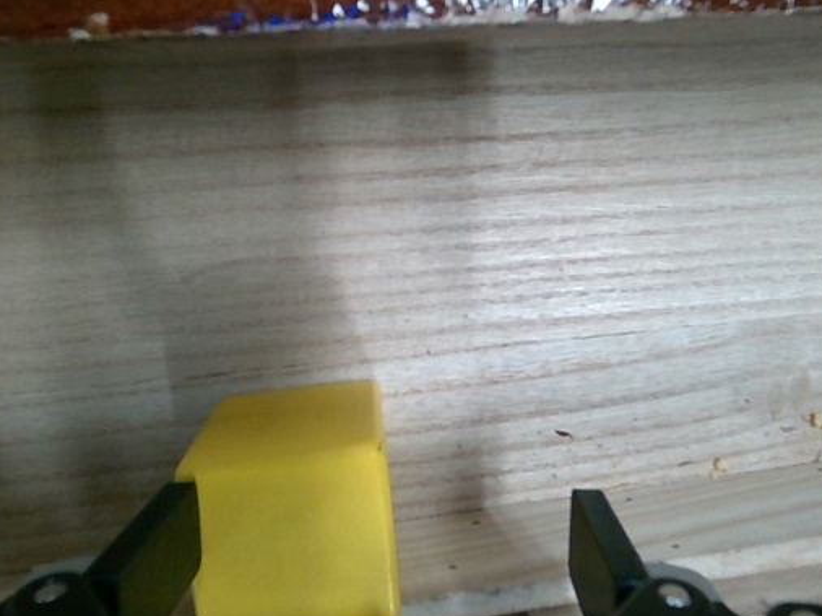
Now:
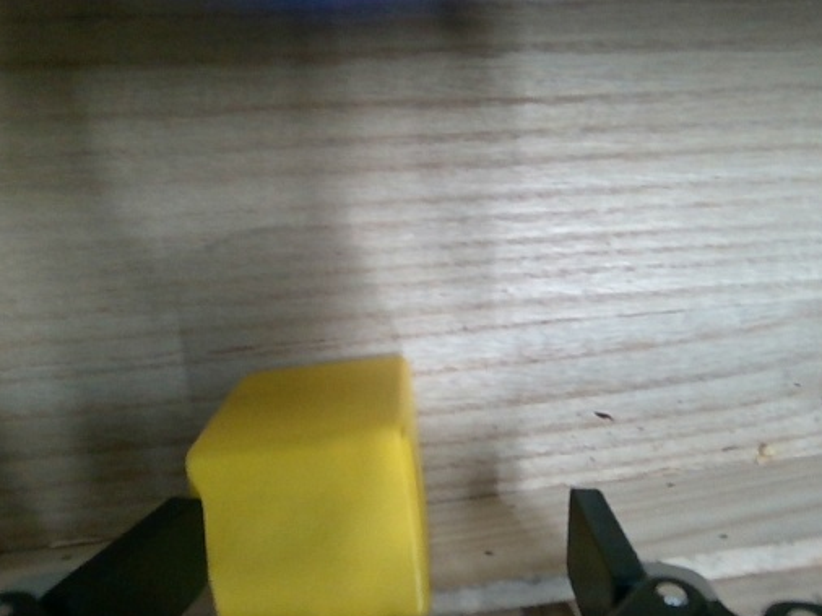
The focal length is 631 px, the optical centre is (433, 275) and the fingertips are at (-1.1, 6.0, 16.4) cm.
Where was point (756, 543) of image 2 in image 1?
[705, 552]
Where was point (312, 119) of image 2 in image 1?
[281, 158]
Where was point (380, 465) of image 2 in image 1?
[356, 479]
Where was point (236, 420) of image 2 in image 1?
[220, 439]
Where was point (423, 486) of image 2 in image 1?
[392, 503]
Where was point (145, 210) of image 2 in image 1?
[124, 245]
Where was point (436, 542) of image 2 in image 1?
[402, 557]
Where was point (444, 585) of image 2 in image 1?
[409, 598]
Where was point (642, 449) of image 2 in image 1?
[601, 465]
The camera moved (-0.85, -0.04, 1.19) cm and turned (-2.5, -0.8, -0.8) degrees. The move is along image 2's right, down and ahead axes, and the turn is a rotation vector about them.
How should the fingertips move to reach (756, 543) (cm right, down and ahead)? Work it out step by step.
Match in image 1: (705, 552)
Lens distortion: small
With the camera's turn undone = (705, 552) rotated by (2.5, 0.8, 0.8) degrees = (707, 525)
Disparity in x = 707 - 756 = -49 px
Pixels from centre = 707 - 433 = 274 px
Depth = (focal length · move right - pixels from centre · move ahead) / disparity = (631 · (-0.85) - 274 · 1.19) / (-49) = (-536.35 - 326.06) / (-49) = -862.41 / (-49) = 17.6 cm
Right of the camera ≈ 9.1 cm
Down from the camera ≈ 7.6 cm
From the fingertips = (right, down, depth) - fingertips = (9.1, 7.6, 17.6) - (-1.1, 6.0, 16.4) = (10.2, 1.6, 1.2) cm
Between the fingers? no
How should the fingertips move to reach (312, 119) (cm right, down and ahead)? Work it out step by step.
Match in image 1: (281, 158)
Lens distortion: small
With the camera's turn undone = (281, 158) rotated by (2.5, 0.8, 0.8) degrees = (291, 128)
Disparity in x = 291 - 312 = -21 px
Pixels from centre = 291 - 433 = -142 px
Depth = (focal length · move right - pixels from centre · move ahead) / disparity = (631 · (-0.85) - (-142) · 1.19) / (-21) = (-536.35 - (-168.98)) / (-21) = -367.37 / (-21) = 17.5 cm
Right of the camera = (x - centre x) · depth / focal length = (312 - 433) · 17.5 / 631 = -3.4 cm
Down from the camera = (y - centre y) · depth / focal length = (119 - 275) · 17.5 / 631 = -4.3 cm
From the fingertips = (right, down, depth) - fingertips = (-3.4, -4.3, 17.5) - (-1.1, 6.0, 16.4) = (-2.3, -10.3, 1.1) cm
Between the fingers? no
